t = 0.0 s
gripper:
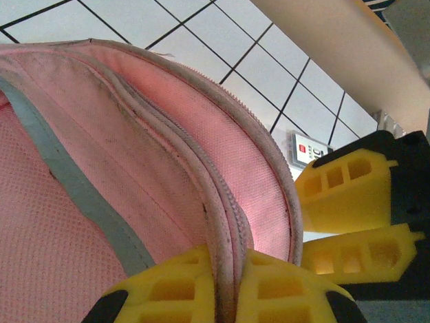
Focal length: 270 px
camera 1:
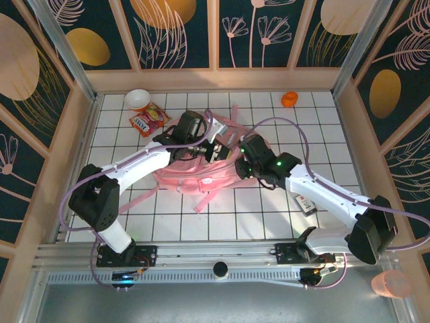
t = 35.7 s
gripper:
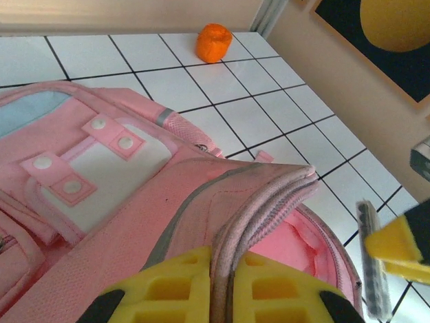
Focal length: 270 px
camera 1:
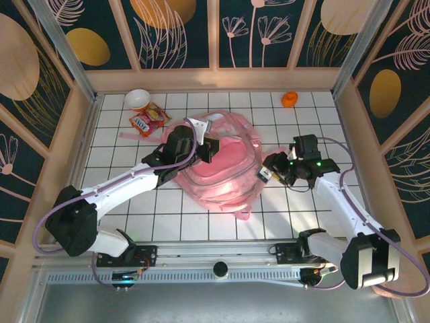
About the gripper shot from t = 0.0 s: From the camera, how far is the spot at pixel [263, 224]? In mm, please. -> Maybe 99 mm.
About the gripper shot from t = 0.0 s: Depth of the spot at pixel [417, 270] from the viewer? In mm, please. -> 87 mm or so.
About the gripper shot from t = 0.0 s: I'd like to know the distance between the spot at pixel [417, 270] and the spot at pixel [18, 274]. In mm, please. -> Estimated: 205 mm.
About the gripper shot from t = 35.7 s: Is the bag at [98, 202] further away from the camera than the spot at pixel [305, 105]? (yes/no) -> no
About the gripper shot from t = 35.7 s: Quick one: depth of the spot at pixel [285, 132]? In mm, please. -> About 503 mm from the camera.
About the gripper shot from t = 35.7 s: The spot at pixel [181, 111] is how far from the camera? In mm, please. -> The camera is 431 mm from the spot at pixel [181, 111].
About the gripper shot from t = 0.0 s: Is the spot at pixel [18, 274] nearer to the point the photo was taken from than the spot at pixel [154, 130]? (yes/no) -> no
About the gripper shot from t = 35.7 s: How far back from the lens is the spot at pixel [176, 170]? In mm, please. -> 234 mm, roughly.
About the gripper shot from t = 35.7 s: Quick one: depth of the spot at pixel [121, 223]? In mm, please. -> Maybe 191 mm.
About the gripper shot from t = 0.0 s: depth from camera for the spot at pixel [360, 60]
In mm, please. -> Approximately 556 mm.
